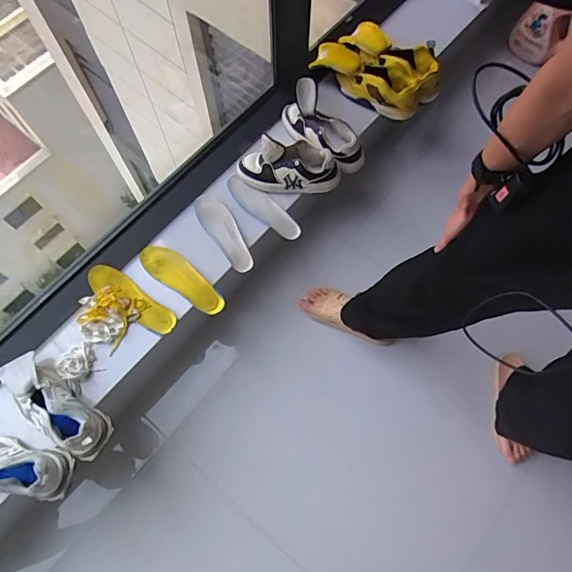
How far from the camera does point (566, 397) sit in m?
0.778

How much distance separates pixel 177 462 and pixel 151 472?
89 millimetres

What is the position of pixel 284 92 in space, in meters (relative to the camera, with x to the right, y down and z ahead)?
(-0.005, -0.566, 1.343)

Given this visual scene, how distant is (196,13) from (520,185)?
2.315 meters

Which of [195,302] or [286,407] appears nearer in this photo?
[195,302]

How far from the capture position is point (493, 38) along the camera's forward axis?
1.625 meters

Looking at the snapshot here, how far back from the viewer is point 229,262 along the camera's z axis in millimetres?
1224

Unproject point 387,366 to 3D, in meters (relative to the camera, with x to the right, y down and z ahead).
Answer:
(0.385, 0.305, 1.738)

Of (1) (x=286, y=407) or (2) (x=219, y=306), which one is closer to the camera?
(2) (x=219, y=306)

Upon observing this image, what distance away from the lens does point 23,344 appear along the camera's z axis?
1.153m

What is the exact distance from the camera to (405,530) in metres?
1.467

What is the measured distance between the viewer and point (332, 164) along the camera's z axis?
4.068ft

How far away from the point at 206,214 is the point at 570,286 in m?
0.898

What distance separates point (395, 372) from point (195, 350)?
2.542 ft

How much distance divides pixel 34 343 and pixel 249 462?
84.1cm

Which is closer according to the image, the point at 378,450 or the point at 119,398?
the point at 119,398

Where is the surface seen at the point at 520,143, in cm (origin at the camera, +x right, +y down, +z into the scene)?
(29.1, -17.7, 57.0)

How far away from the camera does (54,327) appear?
46.34 inches

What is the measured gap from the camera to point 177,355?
1.319 metres

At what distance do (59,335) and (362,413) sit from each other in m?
1.071

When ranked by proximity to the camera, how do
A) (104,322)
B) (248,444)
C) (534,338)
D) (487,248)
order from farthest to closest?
(248,444) > (534,338) > (104,322) > (487,248)

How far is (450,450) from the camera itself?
155.8 cm

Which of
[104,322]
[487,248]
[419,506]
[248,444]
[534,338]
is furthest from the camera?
[248,444]
